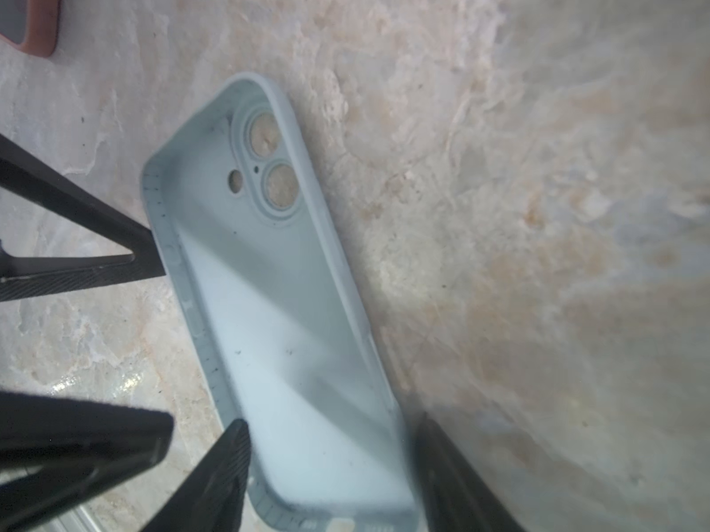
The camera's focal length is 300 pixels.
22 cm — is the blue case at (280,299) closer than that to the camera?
Yep.
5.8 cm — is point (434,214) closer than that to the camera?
Nope.
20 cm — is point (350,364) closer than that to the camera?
Yep.
